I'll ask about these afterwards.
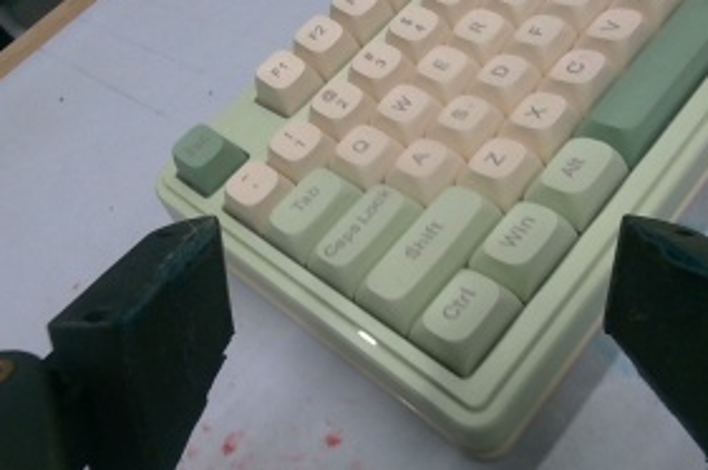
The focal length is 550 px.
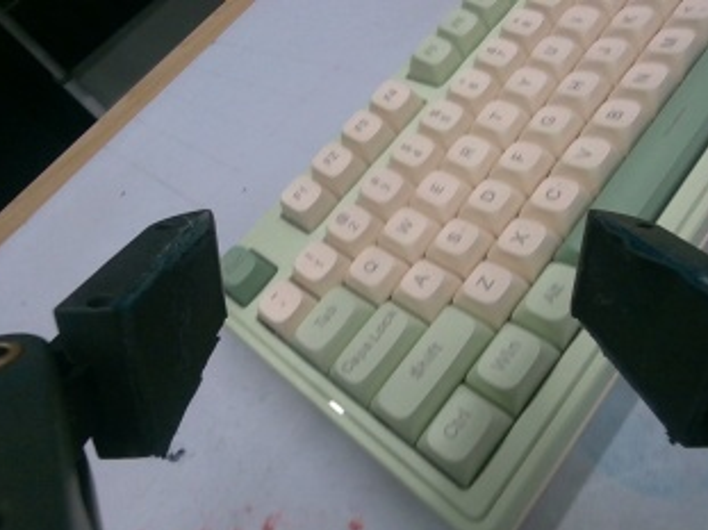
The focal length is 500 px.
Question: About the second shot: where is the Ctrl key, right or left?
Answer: right

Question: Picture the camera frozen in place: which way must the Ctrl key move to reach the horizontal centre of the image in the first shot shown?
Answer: left

